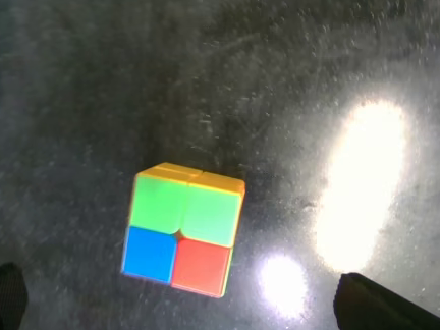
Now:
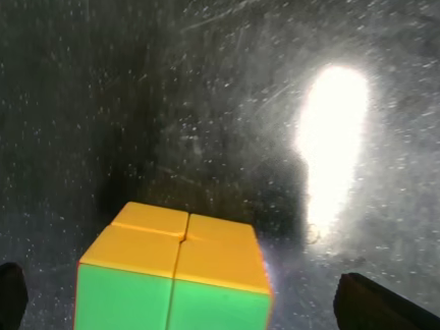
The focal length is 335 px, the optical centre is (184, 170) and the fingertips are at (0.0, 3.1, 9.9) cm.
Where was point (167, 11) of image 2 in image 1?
[193, 43]
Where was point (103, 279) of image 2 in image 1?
[149, 184]
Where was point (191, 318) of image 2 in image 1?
[198, 207]
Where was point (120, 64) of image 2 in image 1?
[163, 75]
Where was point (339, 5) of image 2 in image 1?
[300, 41]
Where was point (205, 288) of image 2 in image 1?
[206, 191]
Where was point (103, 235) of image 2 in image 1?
[149, 169]
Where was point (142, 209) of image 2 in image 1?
[173, 165]
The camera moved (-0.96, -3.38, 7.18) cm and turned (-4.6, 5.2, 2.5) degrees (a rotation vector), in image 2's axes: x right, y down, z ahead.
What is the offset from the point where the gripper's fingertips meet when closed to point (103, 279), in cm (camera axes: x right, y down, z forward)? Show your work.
Match in image 1: (149, 184)
Lens distortion: small
Without the rotation = (149, 184) rotated by (4.6, -5.2, -2.5) degrees = (118, 159)
Disparity in y = 159 - 279 = -120 px
Pixels from centre = 159 - 170 = -11 px
Depth = (focal length * move down - pixels from centre * move ahead) / disparity = (335 * (-3.38) - (-11) * 7.18) / (-120) = (-1132.3 - (-78.98)) / (-120) = -1053.32 / (-120) = 8.8 cm
Right of the camera = (x - centre x) * depth / focal length = (103 - 184) * 8.8 / 335 = -2.1 cm
Down from the camera = (y - centre y) * depth / focal length = (279 - 170) * 8.8 / 335 = 2.9 cm
From the fingertips = (right, down, depth) - fingertips = (-2.1, 2.9, 8.8) - (0.0, 3.1, 9.9) = (-2.1, -0.2, -1.1) cm
Would closing now pinch that exact spot? maybe
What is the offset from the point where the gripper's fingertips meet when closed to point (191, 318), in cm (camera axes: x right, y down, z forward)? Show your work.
Match in image 1: (198, 207)
Lens distortion: small
Without the rotation = (198, 207) rotated by (4.6, -5.2, -2.5) degrees = (169, 180)
Disparity in y = 180 - 318 = -138 px
Pixels from centre = 180 - 170 = 10 px
Depth = (focal length * move down - pixels from centre * move ahead) / disparity = (335 * (-3.38) - 10 * 7.18) / (-138) = (-1132.3 - 71.8) / (-138) = -1204.1 / (-138) = 8.7 cm
Right of the camera = (x - centre x) * depth / focal length = (191 - 184) * 8.7 / 335 = 0.2 cm
Down from the camera = (y - centre y) * depth / focal length = (318 - 170) * 8.7 / 335 = 3.8 cm
From the fingertips = (right, down, depth) - fingertips = (0.2, 3.8, 8.7) - (0.0, 3.1, 9.9) = (0.2, 0.7, -1.2) cm
Would closing now pinch that exact spot? yes
